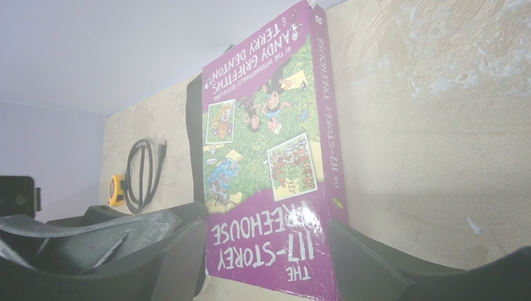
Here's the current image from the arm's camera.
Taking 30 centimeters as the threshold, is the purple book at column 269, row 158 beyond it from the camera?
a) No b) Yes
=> a
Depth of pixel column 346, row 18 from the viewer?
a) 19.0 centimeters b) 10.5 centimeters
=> a
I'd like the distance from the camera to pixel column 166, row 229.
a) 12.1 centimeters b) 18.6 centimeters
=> b
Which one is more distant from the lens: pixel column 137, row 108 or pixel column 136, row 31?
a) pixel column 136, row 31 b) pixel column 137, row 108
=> b
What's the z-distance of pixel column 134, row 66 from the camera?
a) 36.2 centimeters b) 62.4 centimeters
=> a
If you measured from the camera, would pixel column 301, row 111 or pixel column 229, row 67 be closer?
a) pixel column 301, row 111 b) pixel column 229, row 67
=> a
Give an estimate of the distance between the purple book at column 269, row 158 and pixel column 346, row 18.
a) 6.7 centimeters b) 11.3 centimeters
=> b
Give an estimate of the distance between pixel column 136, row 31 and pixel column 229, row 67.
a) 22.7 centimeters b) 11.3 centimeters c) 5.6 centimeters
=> b
